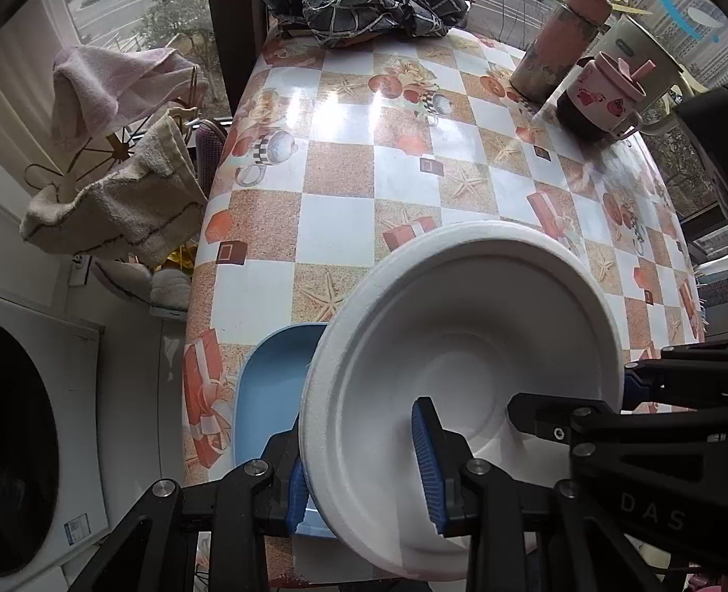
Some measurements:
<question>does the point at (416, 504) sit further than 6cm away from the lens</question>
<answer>yes</answer>
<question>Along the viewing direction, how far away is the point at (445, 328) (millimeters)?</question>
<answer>124</answer>
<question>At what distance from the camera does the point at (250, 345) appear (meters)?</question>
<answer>0.215</answer>
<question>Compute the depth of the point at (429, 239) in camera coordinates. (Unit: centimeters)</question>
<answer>8.6</answer>
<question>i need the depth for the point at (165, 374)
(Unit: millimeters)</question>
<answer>668</answer>
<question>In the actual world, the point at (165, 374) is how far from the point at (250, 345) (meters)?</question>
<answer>0.637</answer>
